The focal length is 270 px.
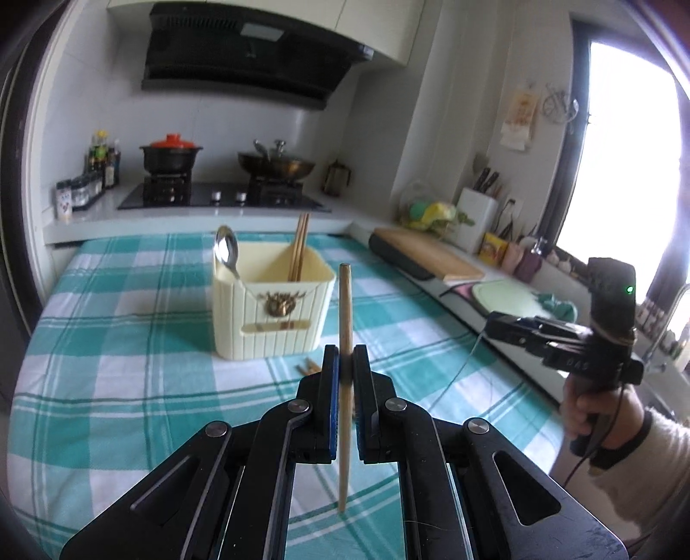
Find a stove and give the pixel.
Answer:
[220,196]

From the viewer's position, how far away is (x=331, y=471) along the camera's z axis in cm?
23.7

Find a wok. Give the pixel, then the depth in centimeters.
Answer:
(276, 166), 86.5 centimeters

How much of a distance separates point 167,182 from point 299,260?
72.2 cm

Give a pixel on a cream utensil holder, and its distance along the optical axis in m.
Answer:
(272, 310), 0.326 m

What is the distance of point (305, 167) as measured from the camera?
3.153 ft

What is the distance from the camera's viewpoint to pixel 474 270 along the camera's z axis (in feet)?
2.41

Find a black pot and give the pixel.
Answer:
[171,155]

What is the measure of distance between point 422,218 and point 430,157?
33.3cm

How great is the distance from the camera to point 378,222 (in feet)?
3.33

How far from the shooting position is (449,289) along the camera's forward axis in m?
0.60

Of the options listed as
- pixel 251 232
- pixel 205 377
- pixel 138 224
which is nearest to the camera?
pixel 205 377

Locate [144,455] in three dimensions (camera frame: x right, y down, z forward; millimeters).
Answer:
(-209, 179, 177)

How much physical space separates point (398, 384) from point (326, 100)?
1.27 meters

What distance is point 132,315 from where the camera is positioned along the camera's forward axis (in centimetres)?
34.3

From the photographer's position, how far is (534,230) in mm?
872

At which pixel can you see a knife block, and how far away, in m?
[477, 216], 0.951 m

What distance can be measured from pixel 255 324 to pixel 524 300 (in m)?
0.72

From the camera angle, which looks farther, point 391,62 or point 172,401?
point 391,62

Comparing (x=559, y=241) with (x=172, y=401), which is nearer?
(x=172, y=401)

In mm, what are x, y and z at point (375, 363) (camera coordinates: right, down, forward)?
(53, 127, 417)

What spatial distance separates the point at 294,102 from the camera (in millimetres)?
1075

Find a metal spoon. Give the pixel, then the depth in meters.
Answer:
(227, 250), 0.365 meters
